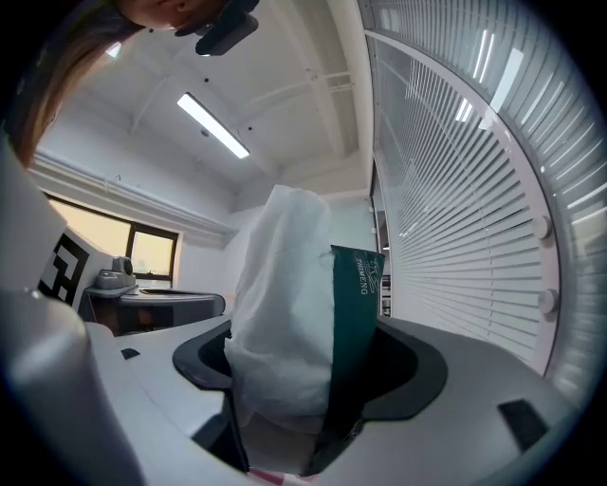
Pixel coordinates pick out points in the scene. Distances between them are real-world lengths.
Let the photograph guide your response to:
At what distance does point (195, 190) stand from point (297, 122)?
2.37m

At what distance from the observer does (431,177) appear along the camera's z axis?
40.6cm

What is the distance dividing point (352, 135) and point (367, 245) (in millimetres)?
2030

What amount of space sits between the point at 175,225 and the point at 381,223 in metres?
3.62

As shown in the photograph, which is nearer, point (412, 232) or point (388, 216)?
point (412, 232)

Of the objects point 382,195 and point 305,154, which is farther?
point 305,154

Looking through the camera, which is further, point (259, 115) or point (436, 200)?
point (259, 115)

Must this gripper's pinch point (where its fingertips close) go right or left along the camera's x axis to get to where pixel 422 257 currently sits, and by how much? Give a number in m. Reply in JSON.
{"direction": "right", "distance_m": 0.538}

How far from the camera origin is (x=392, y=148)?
77.7 cm

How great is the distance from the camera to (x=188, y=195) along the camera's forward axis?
230.2 centimetres

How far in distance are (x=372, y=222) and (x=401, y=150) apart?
144.7 cm

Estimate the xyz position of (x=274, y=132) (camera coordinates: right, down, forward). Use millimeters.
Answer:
(-552, -1971, 2119)

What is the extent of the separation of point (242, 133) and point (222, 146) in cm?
53.5

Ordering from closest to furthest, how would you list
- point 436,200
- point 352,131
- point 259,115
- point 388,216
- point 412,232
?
point 436,200 → point 412,232 → point 388,216 → point 259,115 → point 352,131

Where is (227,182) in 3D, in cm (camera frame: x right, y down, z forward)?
(-198.1, -155.2, 318.0)

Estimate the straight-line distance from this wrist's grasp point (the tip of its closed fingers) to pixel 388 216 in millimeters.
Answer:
1215

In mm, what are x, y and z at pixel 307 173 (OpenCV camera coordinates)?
(37, -1466, 2772)

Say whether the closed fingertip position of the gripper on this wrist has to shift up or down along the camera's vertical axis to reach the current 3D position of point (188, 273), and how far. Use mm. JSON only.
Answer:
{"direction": "down", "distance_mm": 536}

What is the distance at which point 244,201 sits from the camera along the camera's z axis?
10.717 feet

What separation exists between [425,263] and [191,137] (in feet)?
11.72

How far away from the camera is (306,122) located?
1977 millimetres

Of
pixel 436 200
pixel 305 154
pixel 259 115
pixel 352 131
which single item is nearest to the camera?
pixel 436 200

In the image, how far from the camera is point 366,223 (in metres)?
2.02

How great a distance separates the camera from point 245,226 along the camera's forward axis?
3073mm

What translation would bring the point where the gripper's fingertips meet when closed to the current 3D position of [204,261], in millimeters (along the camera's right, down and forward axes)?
(-2209, 320, 2633)

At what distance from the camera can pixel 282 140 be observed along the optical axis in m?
2.30

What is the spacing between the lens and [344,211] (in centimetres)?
220.0
